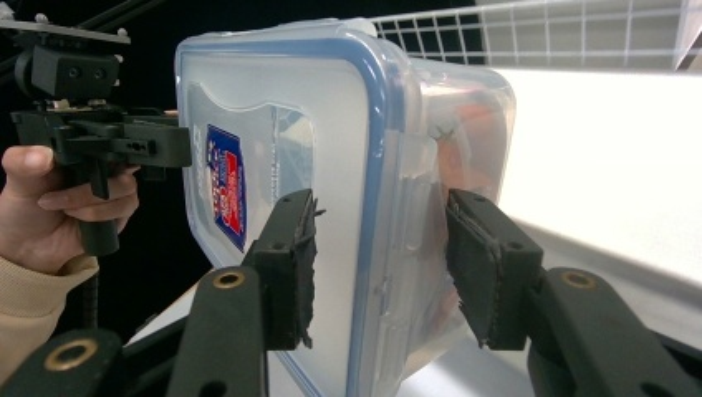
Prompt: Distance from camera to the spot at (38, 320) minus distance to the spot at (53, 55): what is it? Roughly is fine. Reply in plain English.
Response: 0.10 metres more distance.

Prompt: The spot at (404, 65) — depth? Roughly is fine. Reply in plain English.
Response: I'd estimate 0.08 metres.

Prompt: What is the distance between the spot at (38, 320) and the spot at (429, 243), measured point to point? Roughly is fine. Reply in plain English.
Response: I get 0.40 metres.

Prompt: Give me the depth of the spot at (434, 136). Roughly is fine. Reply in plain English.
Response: Roughly 0.09 metres from the viewpoint.

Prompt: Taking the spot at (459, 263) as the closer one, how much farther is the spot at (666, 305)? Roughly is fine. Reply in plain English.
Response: My estimate is 0.22 metres.

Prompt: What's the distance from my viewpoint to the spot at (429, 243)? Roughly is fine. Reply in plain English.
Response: Roughly 0.10 metres.

